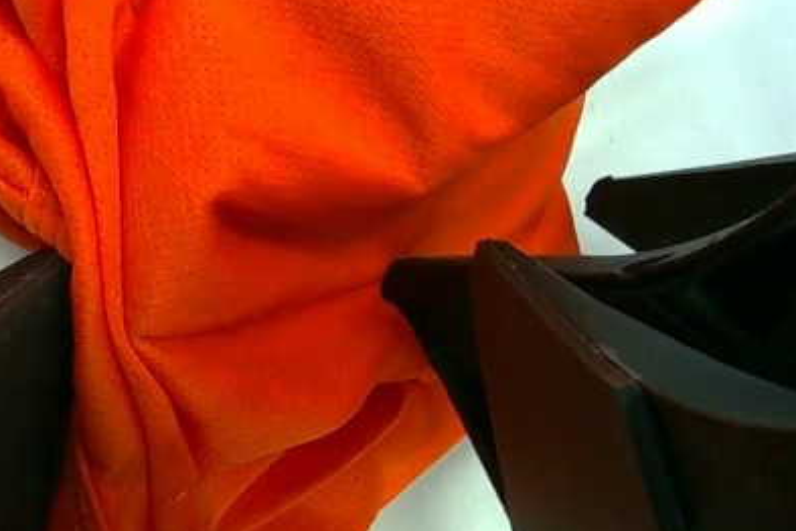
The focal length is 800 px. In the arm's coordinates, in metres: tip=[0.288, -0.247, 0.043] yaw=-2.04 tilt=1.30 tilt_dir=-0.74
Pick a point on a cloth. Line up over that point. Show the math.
Cloth: pixel (248, 59)
Where the gripper would land: (278, 255)
Gap right in the picture ≈ -0.025 m
Gap up in the picture ≈ 0.024 m
Picture right, in the arm's axes = (cos(yaw), sin(yaw)) = (cos(-2.04), sin(-2.04)) = (-0.452, -0.892)
Picture up, in the arm's axes = (-sin(yaw), cos(yaw)) = (0.892, -0.452)
Move = gap right × picture right + gap up × picture up = -0.025 × (-0.452, -0.892) + 0.024 × (0.892, -0.452) = (0.033, 0.011) m
Goal = tip + move = (0.288, -0.247) + (0.033, 0.011) = (0.321, -0.236) m
Distance to move = √(0.033² + 0.011²) = 0.035 m
Lined up to begin with (within 0.02 m)? 0.035 ≥ 0.02, so no
